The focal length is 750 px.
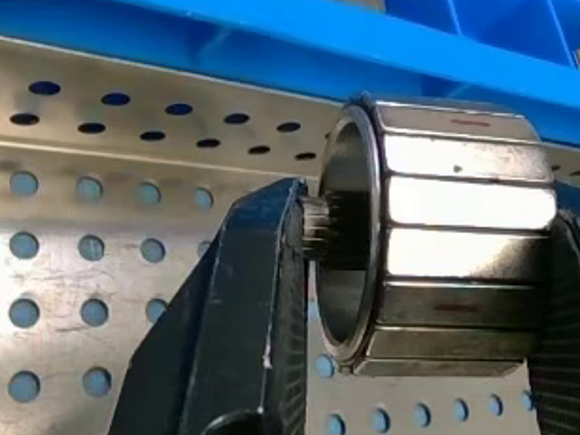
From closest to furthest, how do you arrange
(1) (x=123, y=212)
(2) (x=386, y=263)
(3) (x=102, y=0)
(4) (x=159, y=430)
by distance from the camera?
(4) (x=159, y=430) < (2) (x=386, y=263) < (3) (x=102, y=0) < (1) (x=123, y=212)

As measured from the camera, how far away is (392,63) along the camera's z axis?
16.5 centimetres

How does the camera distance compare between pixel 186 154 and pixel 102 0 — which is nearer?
pixel 102 0

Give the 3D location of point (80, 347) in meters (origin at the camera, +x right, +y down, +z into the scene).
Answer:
(-0.044, 0.027, 0.164)

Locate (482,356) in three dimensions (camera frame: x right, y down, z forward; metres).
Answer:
(0.023, 0.016, 0.089)

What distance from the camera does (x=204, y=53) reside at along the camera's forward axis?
0.504 feet

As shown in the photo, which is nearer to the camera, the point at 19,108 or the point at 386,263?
the point at 386,263

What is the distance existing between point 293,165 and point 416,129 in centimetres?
11.9

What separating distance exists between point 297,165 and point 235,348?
0.465 ft

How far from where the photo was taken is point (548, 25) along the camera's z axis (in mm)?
251

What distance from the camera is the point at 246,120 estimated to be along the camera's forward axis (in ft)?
0.584

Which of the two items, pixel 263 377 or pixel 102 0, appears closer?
pixel 263 377

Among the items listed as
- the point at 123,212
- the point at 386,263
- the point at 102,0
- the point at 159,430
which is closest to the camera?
the point at 159,430

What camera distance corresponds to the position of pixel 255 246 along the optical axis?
0.079 m

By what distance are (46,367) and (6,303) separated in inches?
0.61

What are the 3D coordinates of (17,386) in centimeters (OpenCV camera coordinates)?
(-5.4, 3.3, 15.6)

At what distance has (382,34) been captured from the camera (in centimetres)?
16.5

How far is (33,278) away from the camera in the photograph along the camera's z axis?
0.537ft

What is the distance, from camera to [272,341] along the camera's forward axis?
0.068 meters

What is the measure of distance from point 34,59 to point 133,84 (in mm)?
21

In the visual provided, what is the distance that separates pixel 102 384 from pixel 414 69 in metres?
0.096

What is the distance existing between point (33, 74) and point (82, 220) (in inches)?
1.55

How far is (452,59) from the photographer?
0.177 m
